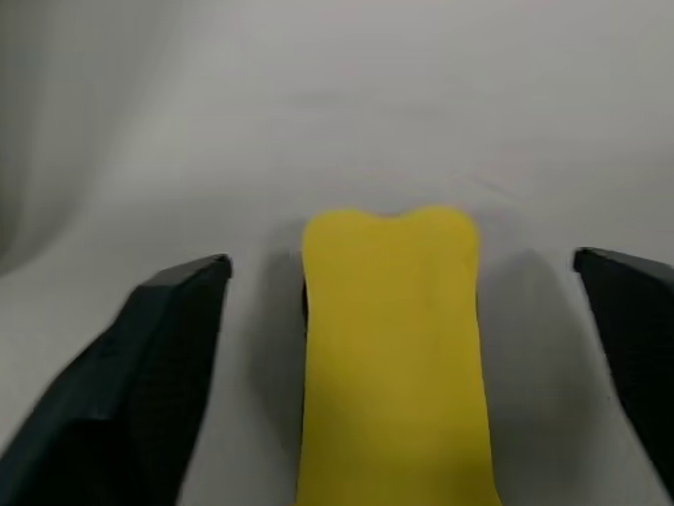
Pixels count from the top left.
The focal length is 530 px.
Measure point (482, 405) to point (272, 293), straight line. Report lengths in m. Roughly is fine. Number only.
0.05
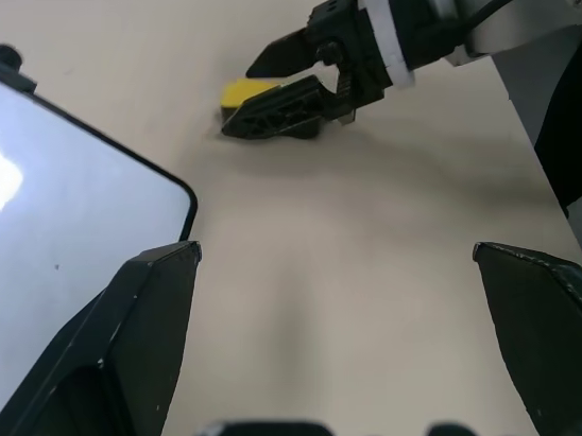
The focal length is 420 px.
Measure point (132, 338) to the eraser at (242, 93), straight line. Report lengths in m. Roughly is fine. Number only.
0.24
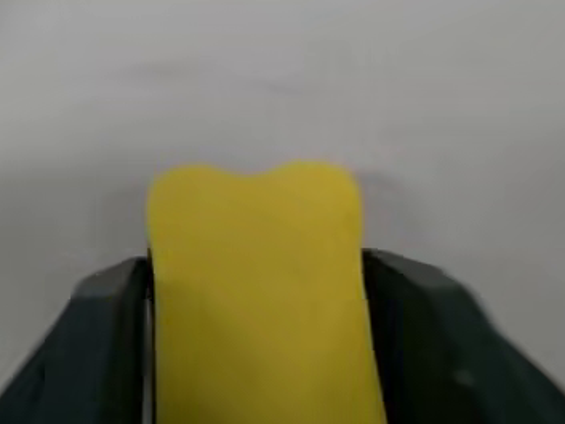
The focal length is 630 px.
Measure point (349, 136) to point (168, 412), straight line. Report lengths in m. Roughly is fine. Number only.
0.07
